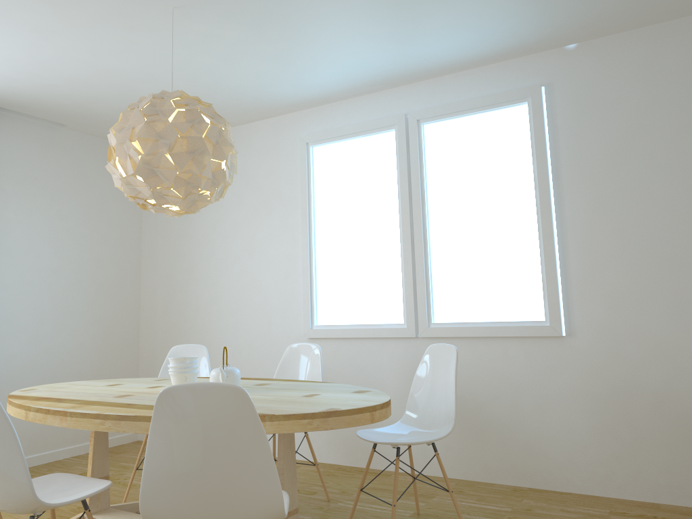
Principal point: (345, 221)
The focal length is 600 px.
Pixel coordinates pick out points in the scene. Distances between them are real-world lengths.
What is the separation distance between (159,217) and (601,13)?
4020 mm

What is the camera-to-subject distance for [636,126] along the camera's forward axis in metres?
3.52

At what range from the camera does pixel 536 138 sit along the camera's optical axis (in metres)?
3.77

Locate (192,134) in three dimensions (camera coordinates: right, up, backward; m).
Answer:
(-0.72, 0.41, -2.80)

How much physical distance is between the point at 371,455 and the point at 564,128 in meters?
2.27

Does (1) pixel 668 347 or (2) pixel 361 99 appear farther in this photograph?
(2) pixel 361 99

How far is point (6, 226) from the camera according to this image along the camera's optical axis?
4.57 m

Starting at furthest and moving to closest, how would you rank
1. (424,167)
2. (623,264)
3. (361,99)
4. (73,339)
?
(73,339)
(361,99)
(424,167)
(623,264)

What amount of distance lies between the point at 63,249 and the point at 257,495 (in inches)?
153

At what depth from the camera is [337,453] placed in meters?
4.32

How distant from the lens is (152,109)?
2810 millimetres

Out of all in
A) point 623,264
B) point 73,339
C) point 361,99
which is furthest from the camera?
point 73,339

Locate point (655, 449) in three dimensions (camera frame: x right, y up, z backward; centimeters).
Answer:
(170, -125, -329)

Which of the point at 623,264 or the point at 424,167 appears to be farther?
the point at 424,167

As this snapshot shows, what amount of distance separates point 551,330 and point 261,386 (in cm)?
177

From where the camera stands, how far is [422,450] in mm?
3986

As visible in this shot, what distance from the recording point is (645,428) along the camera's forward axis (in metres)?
3.33

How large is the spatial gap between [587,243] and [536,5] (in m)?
1.41

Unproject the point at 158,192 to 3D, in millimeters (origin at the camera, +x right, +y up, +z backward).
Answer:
(-883, 136, -2817)

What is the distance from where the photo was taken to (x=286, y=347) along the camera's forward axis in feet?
15.3

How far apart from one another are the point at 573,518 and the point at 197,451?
7.43ft

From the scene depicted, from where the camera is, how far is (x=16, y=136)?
4.72m
